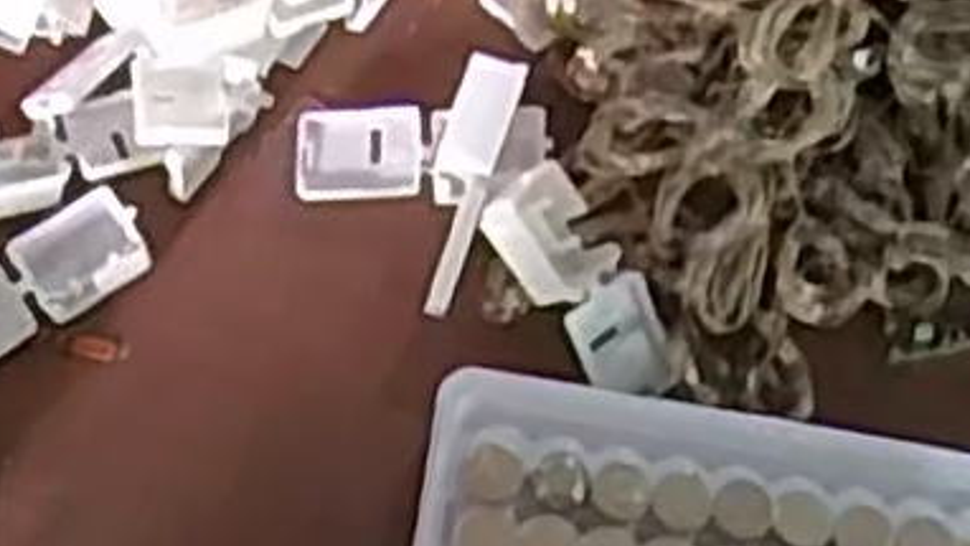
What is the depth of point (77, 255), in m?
0.360
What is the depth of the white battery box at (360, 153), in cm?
37.6
